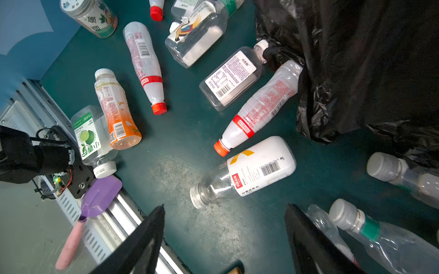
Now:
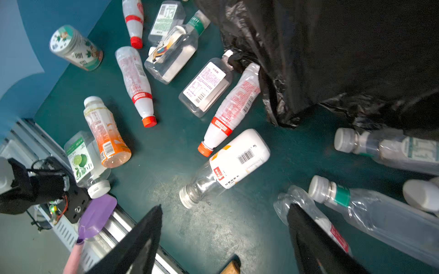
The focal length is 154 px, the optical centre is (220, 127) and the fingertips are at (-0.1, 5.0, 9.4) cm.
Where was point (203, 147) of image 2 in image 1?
[220, 146]
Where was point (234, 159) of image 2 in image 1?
[257, 169]
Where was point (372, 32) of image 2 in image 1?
out of view
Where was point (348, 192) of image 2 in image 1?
[378, 226]
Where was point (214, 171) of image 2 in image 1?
[231, 177]
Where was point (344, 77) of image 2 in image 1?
[418, 104]
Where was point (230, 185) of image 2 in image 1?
[246, 194]
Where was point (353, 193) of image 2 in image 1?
[383, 228]
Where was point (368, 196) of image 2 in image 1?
[402, 236]
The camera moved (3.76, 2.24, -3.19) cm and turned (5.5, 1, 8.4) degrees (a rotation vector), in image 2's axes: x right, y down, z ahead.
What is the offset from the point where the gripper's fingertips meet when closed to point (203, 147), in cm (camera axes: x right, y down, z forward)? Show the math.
Same point in image 1: (220, 146)
Lens distortion: small
With the camera's turn undone = (220, 146) rotated by (-5.5, -1, -8.4) degrees = (221, 161)
Shift in x = 221 - 203 = 18 px
Pixels from centre = 221 - 220 = 1 px
Depth = (focal length × move right - pixels from centre × move ahead) / shift = (154 × 3.76 - 1 × (-3.19)) / 18 = (579.04 - (-3.19)) / 18 = 582.23 / 18 = 32.3 cm
Right of the camera ≈ -3.5 cm
Down from the camera ≈ 4.0 cm
From the fingertips = (right, down, depth) - fingertips = (-3.5, 4.0, 32.3) - (-0.1, 5.0, 9.4) = (-3.4, -1.0, 22.9) cm
If I closed now, would that point be between the fingertips? no
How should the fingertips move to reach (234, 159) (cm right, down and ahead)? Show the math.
Same point in image 1: (257, 169)
Lens distortion: small
With the camera's turn undone = (257, 169) rotated by (-5.5, -1, -8.4) degrees = (262, 179)
Shift in x = 262 - 234 = 28 px
Pixels from centre = 262 - 220 = 42 px
Depth = (focal length × move right - pixels from centre × move ahead) / shift = (154 × 3.76 - 42 × (-3.19)) / 28 = (579.04 - (-133.98)) / 28 = 713.02 / 28 = 25.5 cm
Right of the camera ≈ 2.5 cm
Down from the camera ≈ 5.1 cm
From the fingertips = (right, down, depth) - fingertips = (2.5, 5.1, 25.5) - (-0.1, 5.0, 9.4) = (2.6, 0.1, 16.1) cm
If I closed now, would that point be between the fingertips? no
